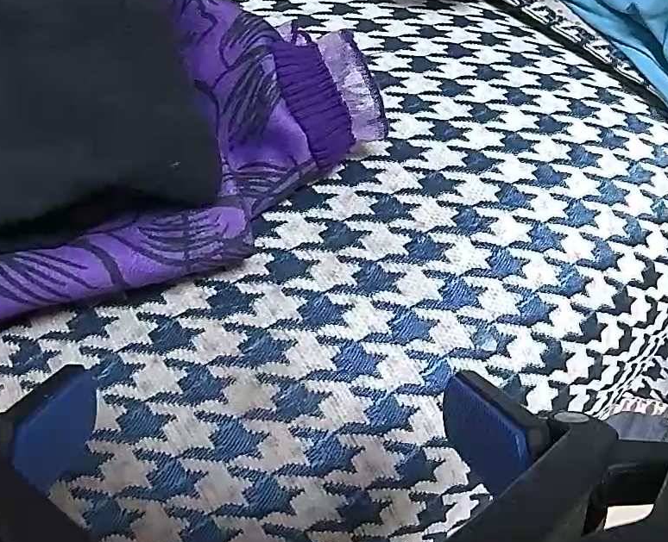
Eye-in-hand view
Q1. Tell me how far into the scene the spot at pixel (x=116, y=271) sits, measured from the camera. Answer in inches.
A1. 8.2

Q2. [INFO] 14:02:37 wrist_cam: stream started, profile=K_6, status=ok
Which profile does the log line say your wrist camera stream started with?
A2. The log line gives the profile as K_6.

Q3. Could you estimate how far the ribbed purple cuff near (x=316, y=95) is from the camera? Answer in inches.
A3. 9.5

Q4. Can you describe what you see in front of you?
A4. My open gripper, with blue pads on its jaws, is over a houndstooth-patterned fabric surface with a purple and black garment lying on it and some light blue cloth in the top right corner.

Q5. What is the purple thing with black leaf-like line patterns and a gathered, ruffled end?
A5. A piece of clothing, likely a sleeve

